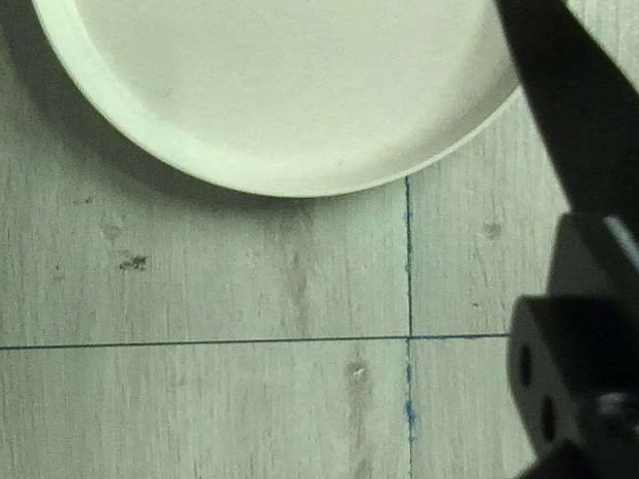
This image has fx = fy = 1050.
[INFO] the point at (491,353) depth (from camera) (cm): 50.1
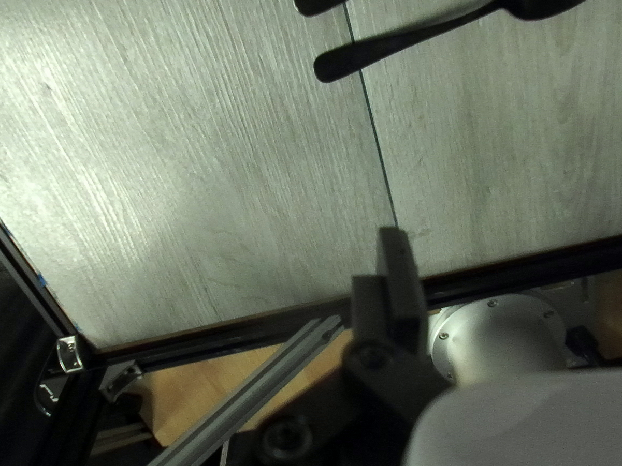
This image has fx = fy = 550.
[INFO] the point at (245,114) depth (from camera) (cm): 40.9
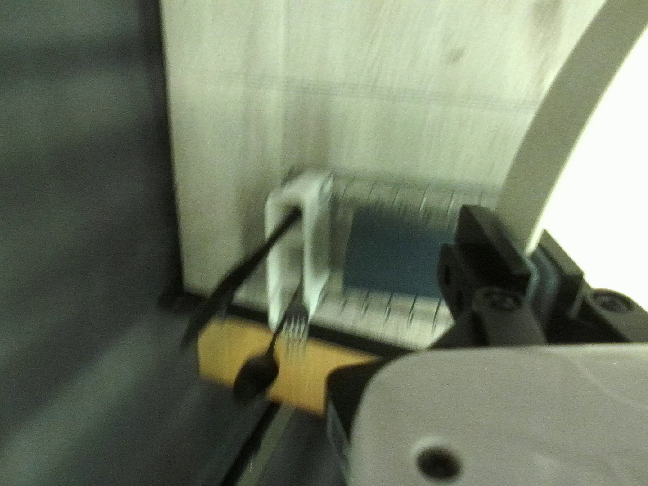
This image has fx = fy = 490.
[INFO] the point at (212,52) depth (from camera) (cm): 49.7
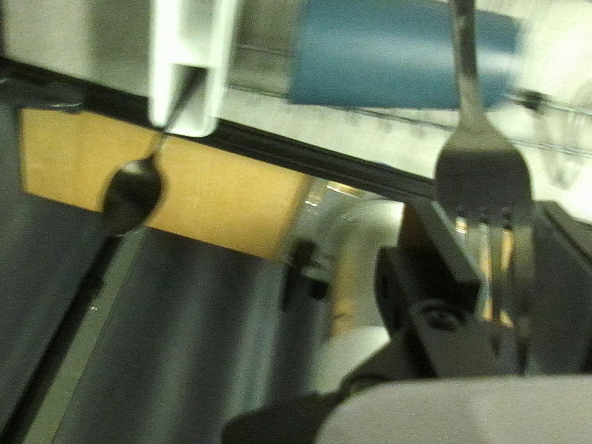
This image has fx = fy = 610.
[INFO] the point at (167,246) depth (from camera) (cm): 66.7
